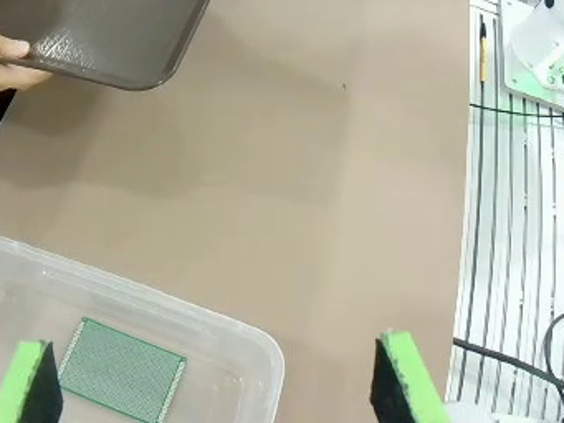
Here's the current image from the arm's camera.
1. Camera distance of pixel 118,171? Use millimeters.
676 mm
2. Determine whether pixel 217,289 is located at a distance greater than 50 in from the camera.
no
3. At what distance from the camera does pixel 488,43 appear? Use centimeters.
107.8 cm
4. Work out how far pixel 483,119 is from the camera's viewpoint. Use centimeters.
98.8 cm
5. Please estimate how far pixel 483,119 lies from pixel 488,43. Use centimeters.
19.3 cm
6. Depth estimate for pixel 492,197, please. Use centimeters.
93.1 cm
